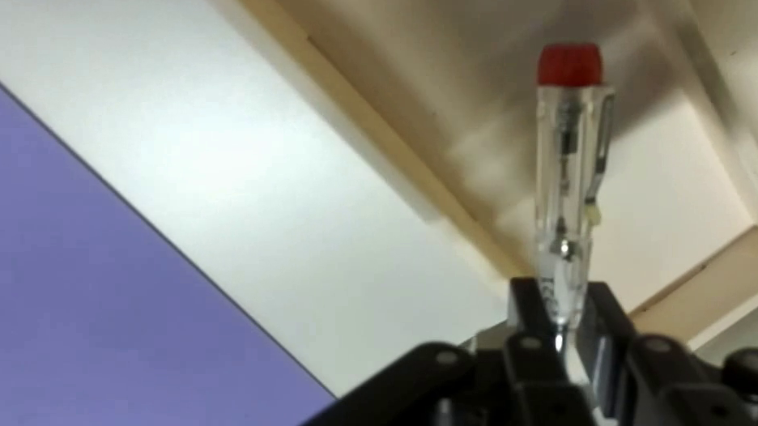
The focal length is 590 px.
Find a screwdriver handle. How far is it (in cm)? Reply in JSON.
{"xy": [565, 169], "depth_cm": 15.1}
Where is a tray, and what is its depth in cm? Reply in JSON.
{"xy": [372, 118], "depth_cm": 18.9}
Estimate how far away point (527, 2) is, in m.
0.176
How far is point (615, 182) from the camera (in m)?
0.212
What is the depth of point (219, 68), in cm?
17.4
